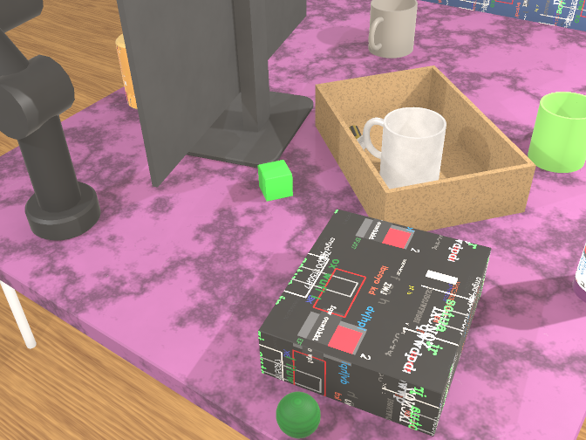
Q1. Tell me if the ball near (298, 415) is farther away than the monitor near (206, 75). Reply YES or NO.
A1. NO

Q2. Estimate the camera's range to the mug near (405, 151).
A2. 87.8cm

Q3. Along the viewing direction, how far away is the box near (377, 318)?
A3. 66.2cm

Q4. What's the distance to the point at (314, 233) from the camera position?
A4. 87.0cm

